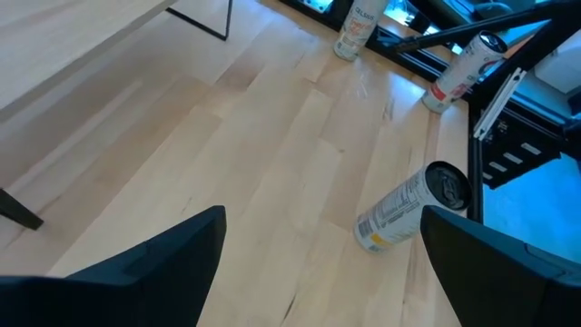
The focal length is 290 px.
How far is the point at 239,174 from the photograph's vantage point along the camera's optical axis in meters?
0.401

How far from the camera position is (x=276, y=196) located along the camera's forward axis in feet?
1.315

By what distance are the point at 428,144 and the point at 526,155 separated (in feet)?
1.112

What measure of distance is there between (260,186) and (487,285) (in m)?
0.342

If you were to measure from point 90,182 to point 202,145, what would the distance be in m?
0.138

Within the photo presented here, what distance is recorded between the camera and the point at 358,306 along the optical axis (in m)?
0.358

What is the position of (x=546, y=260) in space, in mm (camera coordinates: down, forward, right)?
(21, 65, 57)

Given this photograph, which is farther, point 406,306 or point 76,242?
point 406,306

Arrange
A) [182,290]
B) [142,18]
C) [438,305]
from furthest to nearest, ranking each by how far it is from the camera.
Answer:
[438,305], [142,18], [182,290]

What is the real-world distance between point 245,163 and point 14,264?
261 mm

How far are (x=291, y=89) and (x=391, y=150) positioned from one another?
0.204 m

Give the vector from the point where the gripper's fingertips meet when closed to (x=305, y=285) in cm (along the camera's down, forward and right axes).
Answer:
(12.4, 24.3, 0.5)

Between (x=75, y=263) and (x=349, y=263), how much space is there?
0.308 metres

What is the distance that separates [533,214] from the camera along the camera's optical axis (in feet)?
5.833

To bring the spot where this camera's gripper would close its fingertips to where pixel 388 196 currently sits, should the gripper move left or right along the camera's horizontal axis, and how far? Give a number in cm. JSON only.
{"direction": "right", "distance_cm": 10.3}

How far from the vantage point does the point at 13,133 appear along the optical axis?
0.341m

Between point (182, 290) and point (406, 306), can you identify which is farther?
point (406, 306)

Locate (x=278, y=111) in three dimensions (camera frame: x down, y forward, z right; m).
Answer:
(-0.090, 0.480, -0.024)

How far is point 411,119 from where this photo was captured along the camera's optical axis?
57.1cm

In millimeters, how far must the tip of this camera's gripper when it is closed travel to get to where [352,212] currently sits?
327

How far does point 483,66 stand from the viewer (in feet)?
1.655

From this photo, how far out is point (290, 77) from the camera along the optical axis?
1.737ft

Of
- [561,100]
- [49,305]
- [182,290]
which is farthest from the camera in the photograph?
[561,100]

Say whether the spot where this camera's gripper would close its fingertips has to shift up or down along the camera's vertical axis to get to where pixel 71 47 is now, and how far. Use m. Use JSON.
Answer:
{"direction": "up", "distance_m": 0.122}

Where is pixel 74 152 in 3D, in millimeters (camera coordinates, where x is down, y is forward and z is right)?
(-17, 351, -263)

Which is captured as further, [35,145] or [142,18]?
[35,145]

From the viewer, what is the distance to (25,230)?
0.298 metres
